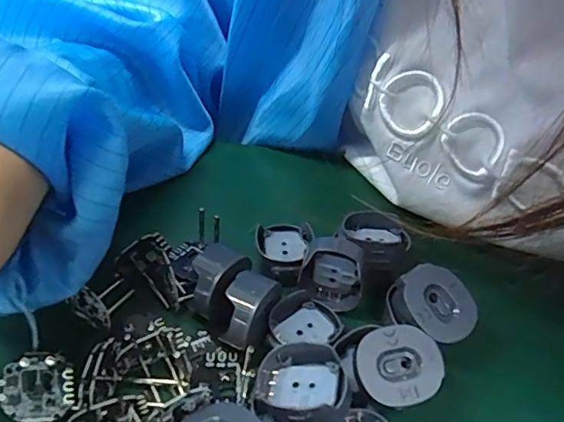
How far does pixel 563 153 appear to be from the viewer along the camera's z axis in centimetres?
16.3

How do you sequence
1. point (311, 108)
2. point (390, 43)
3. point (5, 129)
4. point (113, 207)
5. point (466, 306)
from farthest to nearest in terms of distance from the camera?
point (311, 108)
point (390, 43)
point (466, 306)
point (113, 207)
point (5, 129)

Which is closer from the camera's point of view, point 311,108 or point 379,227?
point 379,227

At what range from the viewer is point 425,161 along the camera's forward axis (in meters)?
0.227

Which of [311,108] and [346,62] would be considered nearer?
[346,62]

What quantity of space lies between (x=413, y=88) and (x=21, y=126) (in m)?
0.151

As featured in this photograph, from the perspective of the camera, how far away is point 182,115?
27.1 centimetres

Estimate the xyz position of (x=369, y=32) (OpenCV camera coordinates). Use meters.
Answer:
(0.036, -0.074, 0.215)

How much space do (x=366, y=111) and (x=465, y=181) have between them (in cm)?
5.4

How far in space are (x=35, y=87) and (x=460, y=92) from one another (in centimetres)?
15.2

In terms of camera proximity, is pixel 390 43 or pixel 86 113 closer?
pixel 86 113

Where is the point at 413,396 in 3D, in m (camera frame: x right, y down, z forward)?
(0.041, 0.058, 0.166)

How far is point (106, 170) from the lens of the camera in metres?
0.158

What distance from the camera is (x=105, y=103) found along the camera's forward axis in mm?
148

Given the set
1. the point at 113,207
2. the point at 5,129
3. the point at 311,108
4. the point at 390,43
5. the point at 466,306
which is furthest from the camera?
the point at 311,108

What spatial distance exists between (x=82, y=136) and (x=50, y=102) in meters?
0.017

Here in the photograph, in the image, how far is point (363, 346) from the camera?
17.1 cm

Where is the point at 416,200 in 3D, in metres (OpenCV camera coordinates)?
(0.060, -0.005, 0.235)

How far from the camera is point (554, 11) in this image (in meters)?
0.158

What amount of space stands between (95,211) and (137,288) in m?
0.060

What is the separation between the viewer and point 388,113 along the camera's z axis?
0.749 feet

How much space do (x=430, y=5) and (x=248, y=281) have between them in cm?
12.3

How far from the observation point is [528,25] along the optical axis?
165 mm
